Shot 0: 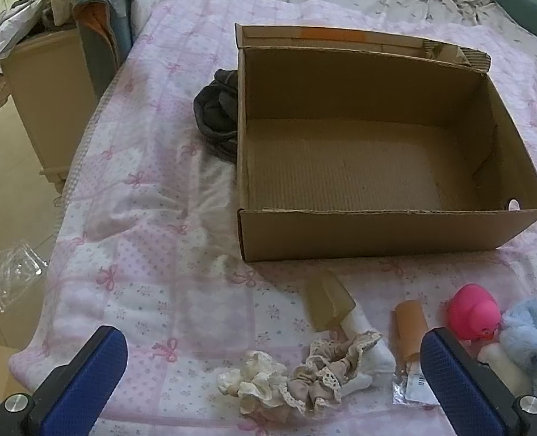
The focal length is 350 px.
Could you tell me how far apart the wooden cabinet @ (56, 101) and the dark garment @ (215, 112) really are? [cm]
66.2 cm
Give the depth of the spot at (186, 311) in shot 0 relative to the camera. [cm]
27.1 cm
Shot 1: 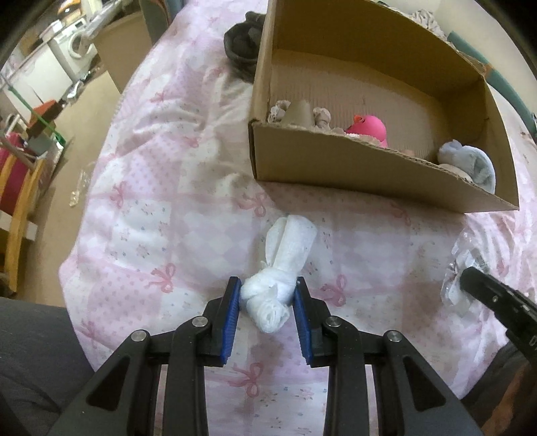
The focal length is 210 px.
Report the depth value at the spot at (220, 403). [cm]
9.6 cm
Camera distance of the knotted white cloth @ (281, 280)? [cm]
11.2 cm
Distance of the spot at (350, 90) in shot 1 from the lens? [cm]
18.1 cm
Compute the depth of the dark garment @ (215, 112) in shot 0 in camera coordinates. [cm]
42.0 cm
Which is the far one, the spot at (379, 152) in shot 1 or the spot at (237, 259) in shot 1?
the spot at (237, 259) in shot 1
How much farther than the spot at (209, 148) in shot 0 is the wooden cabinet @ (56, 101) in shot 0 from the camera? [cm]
36.8 cm
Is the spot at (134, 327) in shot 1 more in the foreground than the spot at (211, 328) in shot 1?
no
